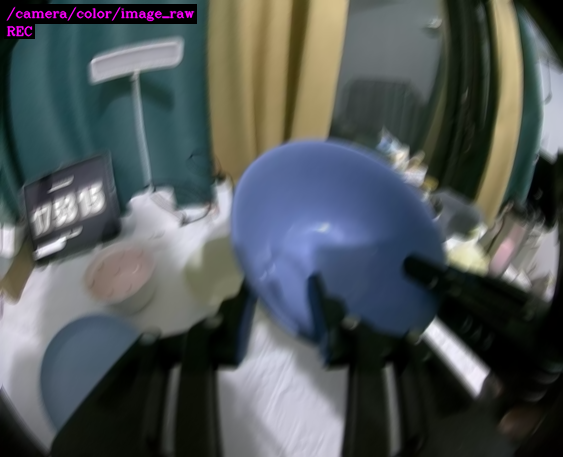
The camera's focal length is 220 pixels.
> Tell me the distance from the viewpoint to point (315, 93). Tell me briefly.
The camera sees point (315, 93) at a depth of 341 millimeters.
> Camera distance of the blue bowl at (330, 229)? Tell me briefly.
The blue bowl at (330, 229) lies at roughly 214 millimeters from the camera.
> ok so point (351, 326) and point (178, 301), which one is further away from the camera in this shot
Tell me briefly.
From the camera's viewpoint, the farther of point (351, 326) and point (178, 301) is point (178, 301).
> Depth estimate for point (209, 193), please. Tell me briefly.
Point (209, 193) has a depth from the camera of 467 millimeters.
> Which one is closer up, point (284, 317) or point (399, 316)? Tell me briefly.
Point (284, 317) and point (399, 316) differ in depth, and the closer of them is point (284, 317).
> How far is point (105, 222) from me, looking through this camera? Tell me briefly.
The camera sees point (105, 222) at a depth of 317 millimeters.
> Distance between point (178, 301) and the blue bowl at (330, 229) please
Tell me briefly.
The 3D distance between point (178, 301) and the blue bowl at (330, 229) comes to 219 millimeters.
